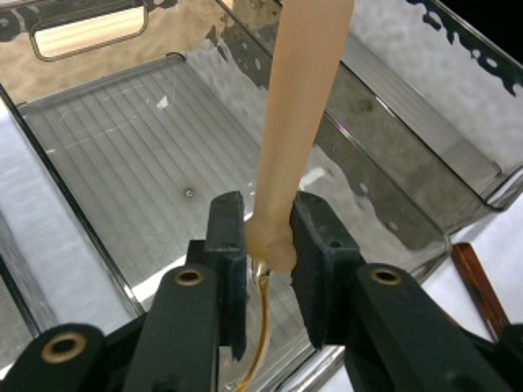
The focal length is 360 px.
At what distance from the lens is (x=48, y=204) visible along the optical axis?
22.1cm

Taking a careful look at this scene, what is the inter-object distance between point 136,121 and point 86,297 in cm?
13.7

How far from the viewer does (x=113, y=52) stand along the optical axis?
273 mm

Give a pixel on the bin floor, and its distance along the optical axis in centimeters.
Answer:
(137,133), 26.5 centimeters

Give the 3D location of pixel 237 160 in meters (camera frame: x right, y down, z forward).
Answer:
(-0.019, -0.028, 0.276)

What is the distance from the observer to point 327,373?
0.220 m

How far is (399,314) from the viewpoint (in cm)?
6.2

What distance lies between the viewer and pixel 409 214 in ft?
0.677

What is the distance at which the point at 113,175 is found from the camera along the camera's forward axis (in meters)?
0.242

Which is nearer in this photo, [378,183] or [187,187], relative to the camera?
[378,183]

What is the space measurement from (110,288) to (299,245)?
0.532 ft

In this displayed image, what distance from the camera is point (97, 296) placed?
0.669ft

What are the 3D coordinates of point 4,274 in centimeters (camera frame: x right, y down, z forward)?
(-10.0, 3.1, 13.0)

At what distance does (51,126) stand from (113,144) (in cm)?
4.6

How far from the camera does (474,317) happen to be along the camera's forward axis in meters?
0.269

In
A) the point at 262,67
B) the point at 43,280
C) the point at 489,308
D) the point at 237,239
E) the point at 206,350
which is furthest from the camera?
the point at 489,308

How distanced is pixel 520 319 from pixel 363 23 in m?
0.308

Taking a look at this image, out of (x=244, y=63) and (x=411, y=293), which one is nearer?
(x=411, y=293)
